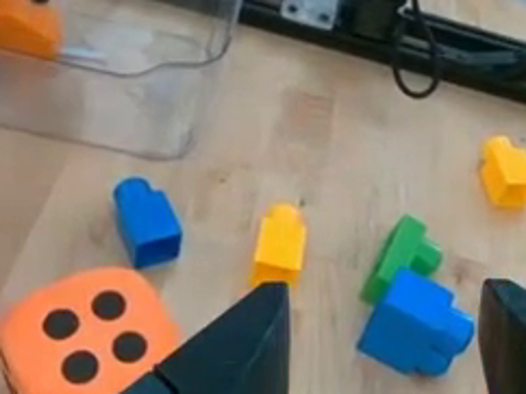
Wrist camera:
which way would the blue brick at 146,218 have to go, left or right, to be in the middle of the frame horizontally? Right.
Is the blue brick at 146,218 too wide for the fingers, given they open to 0.9 inches? (Y/N) Y.
